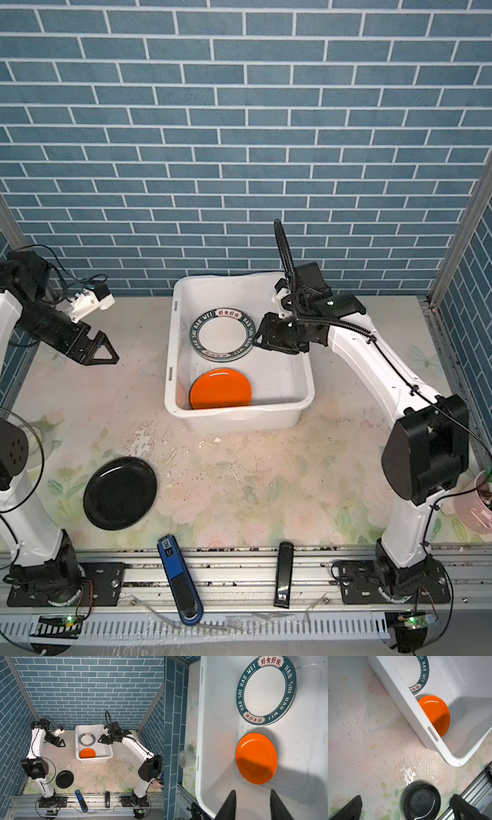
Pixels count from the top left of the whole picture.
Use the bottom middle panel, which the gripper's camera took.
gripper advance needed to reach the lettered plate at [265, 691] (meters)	0.243
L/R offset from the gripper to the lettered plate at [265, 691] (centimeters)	4.6 to the right
